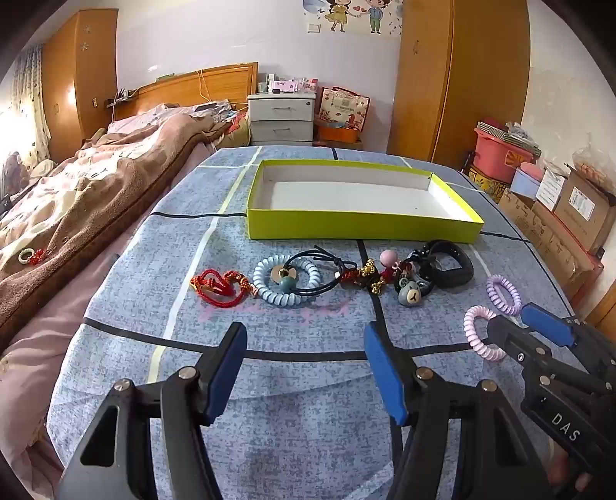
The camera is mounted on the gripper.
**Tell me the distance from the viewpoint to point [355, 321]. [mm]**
around 164 mm

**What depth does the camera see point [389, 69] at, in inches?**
around 49.0 in

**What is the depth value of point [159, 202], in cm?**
around 27.6 cm

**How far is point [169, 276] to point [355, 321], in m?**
around 0.162 m

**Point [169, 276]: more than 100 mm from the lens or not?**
yes

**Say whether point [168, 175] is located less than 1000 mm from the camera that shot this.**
yes

